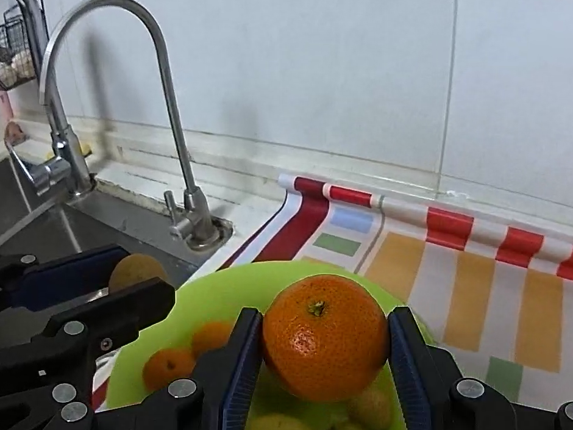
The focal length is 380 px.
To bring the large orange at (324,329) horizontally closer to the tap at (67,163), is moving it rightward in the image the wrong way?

yes

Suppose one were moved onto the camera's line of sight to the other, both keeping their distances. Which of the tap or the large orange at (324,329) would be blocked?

the tap

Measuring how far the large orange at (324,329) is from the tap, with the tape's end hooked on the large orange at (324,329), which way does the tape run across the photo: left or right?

left

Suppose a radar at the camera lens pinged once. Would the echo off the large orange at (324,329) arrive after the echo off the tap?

no

